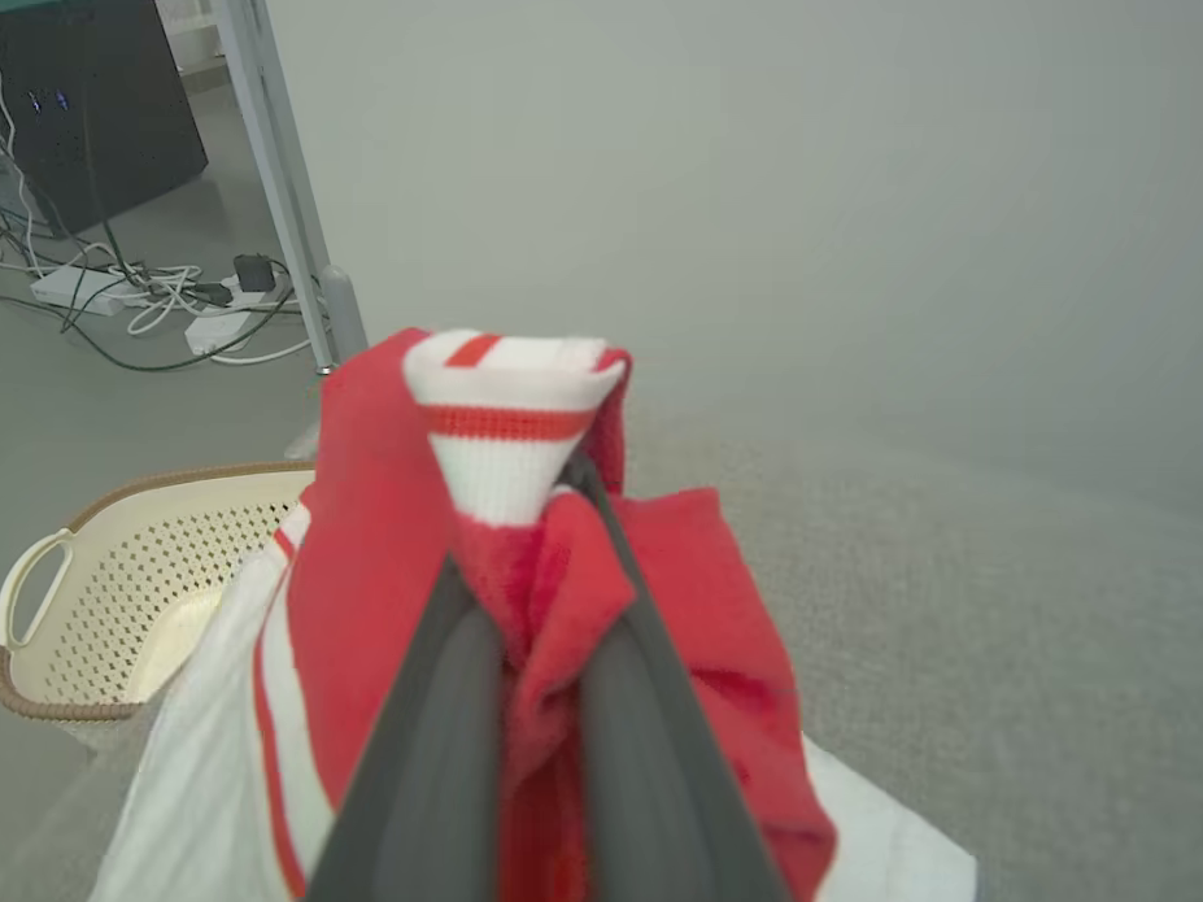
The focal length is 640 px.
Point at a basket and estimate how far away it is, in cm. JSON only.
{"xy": [114, 569], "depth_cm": 59.2}
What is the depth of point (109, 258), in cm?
129.2
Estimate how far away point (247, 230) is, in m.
1.41
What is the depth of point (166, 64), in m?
1.53
